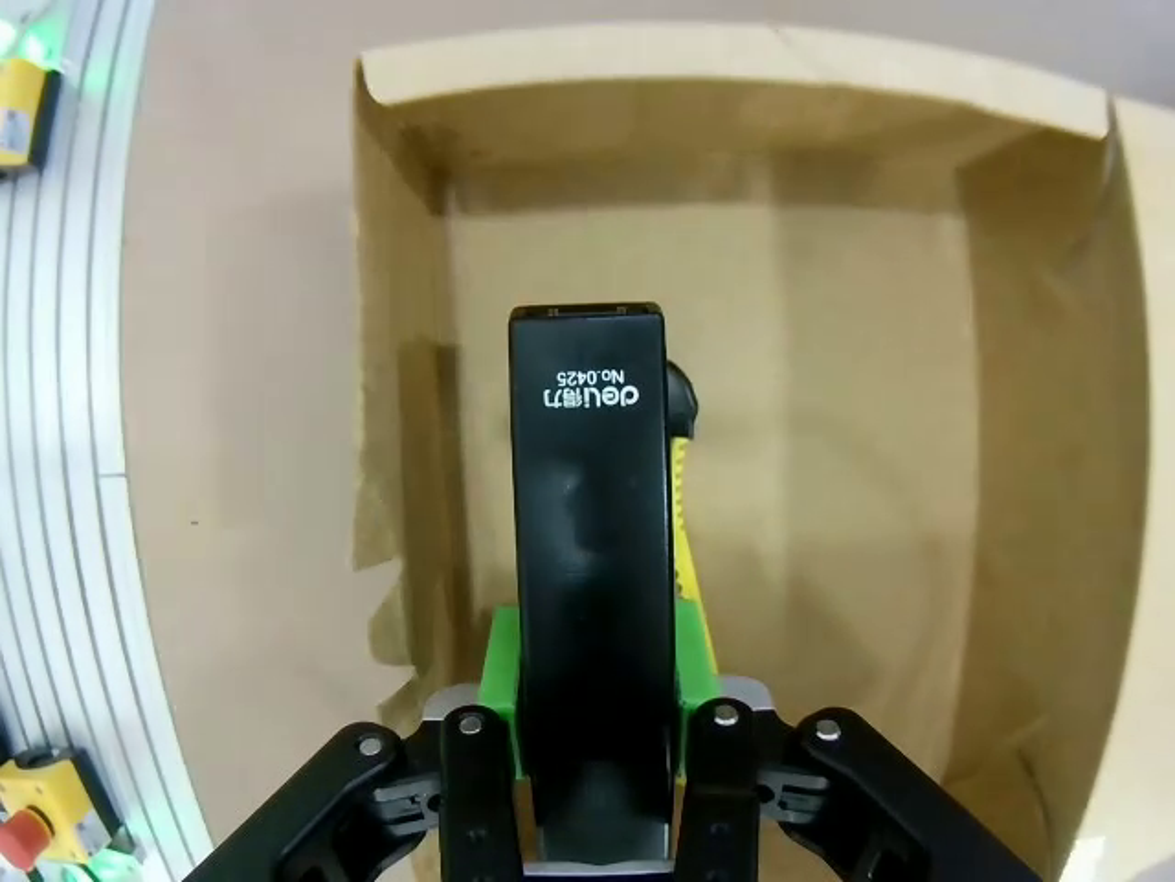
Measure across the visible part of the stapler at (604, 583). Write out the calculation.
Physical size ≈ 2.6 cm
Edges: (519, 585), (673, 582)
Size in the image = √((673 - 519)² + (585 - 582)²) = 154 px
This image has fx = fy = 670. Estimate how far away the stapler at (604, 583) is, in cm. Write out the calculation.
Depth = focal length · physical size / size in the image = 670 · 2.6 / 154 = 11.3 cm
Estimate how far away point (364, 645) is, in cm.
21.3
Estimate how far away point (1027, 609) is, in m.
0.178
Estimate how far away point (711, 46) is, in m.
0.113
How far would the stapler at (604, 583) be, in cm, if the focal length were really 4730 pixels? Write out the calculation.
Depth = focal length · physical size / size in the image = 4730 · 2.6 / 154 = 79.9 cm
